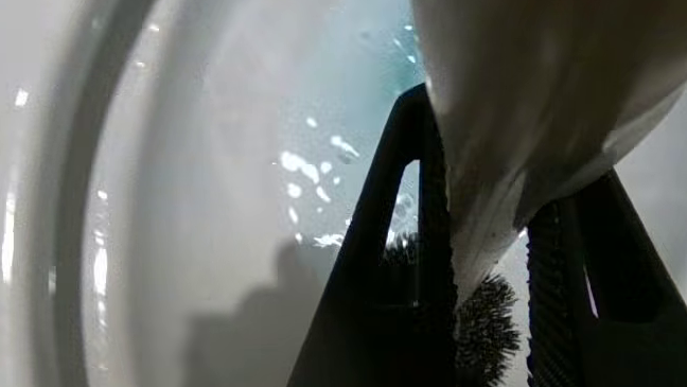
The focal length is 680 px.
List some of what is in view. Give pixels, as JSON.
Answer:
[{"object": "pale blue film", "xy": [372, 45]}]

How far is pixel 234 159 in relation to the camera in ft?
1.117

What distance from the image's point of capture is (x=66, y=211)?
254 millimetres

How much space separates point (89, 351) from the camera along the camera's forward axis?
258 mm

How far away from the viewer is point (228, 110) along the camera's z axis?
34.1 centimetres

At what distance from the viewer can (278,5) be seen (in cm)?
35.6

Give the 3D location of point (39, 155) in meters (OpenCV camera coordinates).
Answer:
(-0.099, -0.013, 0.234)

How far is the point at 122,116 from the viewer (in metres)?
0.282

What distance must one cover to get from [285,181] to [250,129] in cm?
3.2

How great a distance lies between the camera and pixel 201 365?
30.2cm

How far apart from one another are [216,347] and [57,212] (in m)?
0.096

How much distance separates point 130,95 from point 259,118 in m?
0.081

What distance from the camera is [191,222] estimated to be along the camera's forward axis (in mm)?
315

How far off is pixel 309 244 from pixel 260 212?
29 mm

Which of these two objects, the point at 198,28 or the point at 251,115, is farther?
the point at 251,115

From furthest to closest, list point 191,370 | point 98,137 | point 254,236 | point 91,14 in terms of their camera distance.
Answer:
point 254,236 > point 191,370 > point 98,137 > point 91,14

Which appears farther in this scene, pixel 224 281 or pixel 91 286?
pixel 224 281

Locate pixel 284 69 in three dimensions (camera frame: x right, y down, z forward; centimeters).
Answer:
(-3.1, -6.7, 36.6)
